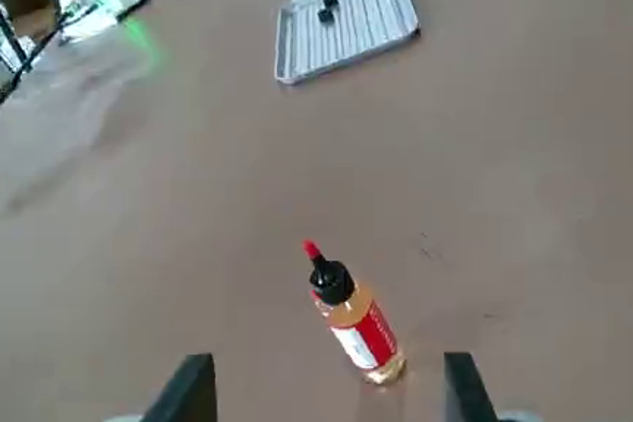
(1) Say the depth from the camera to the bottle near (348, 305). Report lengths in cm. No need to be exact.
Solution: 33 centimeters.
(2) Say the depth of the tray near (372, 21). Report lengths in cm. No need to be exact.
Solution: 78 centimeters.
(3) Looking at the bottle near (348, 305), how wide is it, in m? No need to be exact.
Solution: 0.03 meters.
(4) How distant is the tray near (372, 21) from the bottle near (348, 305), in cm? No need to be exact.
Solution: 53 centimeters.
